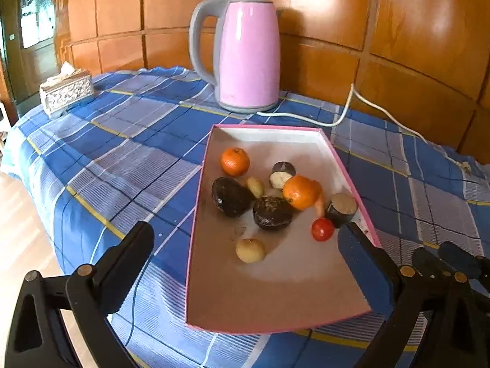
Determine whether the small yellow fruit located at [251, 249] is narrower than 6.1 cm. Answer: Yes
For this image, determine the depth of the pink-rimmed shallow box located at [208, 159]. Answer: Close to 30.5 cm.
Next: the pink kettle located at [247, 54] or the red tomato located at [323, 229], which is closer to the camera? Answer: The red tomato.
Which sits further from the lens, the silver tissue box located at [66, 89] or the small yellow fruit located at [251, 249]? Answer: The more distant is the silver tissue box.
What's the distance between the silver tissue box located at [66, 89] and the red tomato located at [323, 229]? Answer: About 69.0 cm, straight-line.
